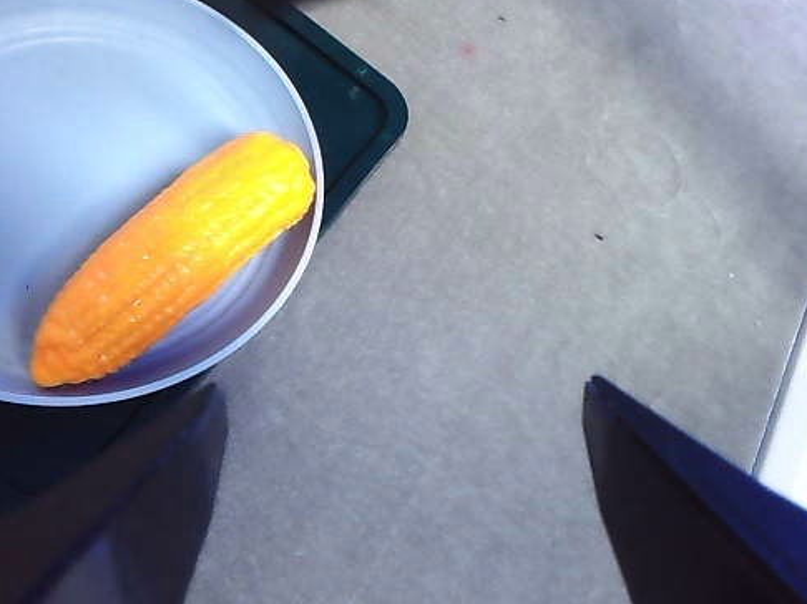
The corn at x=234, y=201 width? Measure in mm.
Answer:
42 mm, roughly.
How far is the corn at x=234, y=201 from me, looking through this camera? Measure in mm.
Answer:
Maybe 298 mm.
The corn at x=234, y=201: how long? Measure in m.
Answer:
Roughly 0.131 m at its longest.
